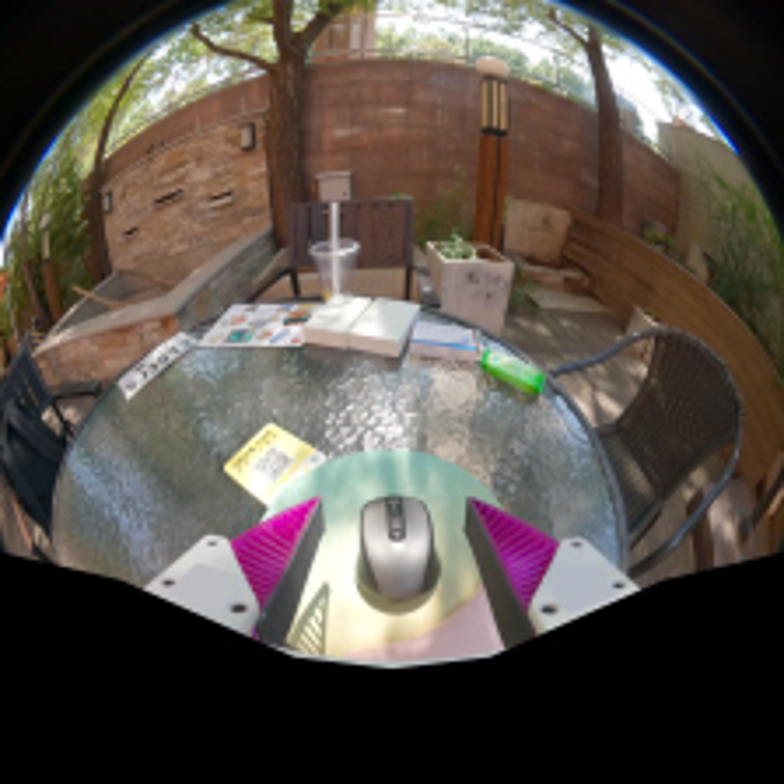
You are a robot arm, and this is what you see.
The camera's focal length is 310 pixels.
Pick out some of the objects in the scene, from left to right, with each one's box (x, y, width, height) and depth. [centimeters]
1. colorful paper sheet: [200, 304, 118, 42], 50.7 cm
2. yellow QR code card: [224, 424, 102, 80], 30.0 cm
3. pastel mouse pad: [266, 452, 238, 210], 17.7 cm
4. white book: [301, 298, 70, 52], 44.0 cm
5. clear plastic cup: [308, 238, 52, 63], 49.0 cm
6. white book: [350, 298, 70, 59], 44.3 cm
7. silver computer mouse: [357, 497, 81, 105], 18.7 cm
8. white book: [410, 322, 70, 38], 44.2 cm
9. white planter box: [427, 242, 87, 94], 161.2 cm
10. green pack: [480, 350, 66, 46], 38.1 cm

